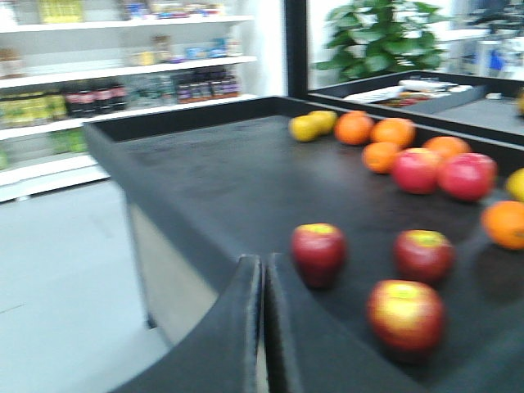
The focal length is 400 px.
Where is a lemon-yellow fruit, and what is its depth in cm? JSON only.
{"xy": [304, 130], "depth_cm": 117.5}
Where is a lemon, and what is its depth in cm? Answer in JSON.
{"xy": [516, 180], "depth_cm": 73.6}
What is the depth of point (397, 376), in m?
0.063
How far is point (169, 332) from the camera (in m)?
1.194
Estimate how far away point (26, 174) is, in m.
2.579
